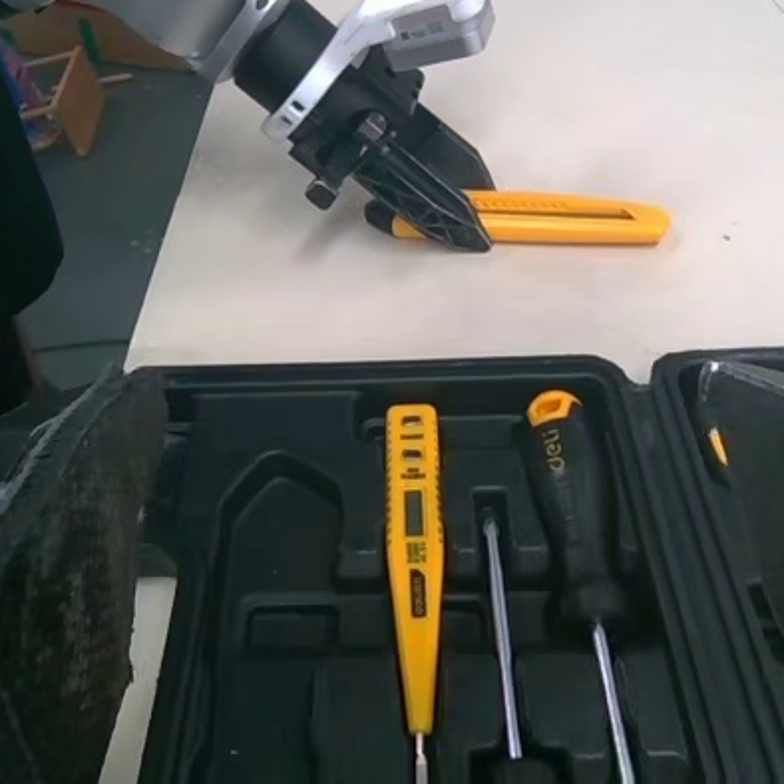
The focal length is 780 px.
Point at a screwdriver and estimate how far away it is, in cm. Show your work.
Location: (412, 496)
Edges: (414, 404), (414, 745)
Apparent span = 745 - 404 = 341 px
Physical span: about 11.0 cm
Distance from the camera = focal length * physical span / apparent span = 780 * 11.0 / 341 = 25.2 cm
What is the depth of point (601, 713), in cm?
20.8
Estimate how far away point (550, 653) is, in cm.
22.0
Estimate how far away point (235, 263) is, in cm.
36.7
